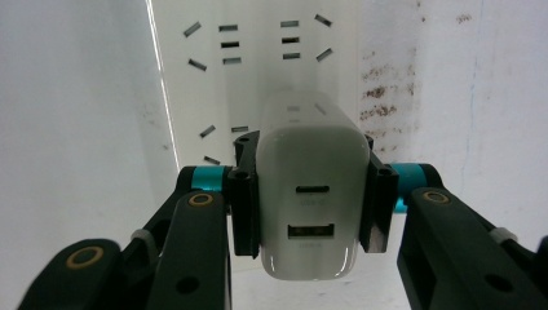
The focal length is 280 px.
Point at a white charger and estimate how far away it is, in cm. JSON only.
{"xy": [313, 147], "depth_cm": 7.8}
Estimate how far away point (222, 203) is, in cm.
7.3
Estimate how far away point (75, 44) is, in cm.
13.3
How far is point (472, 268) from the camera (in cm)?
5.1
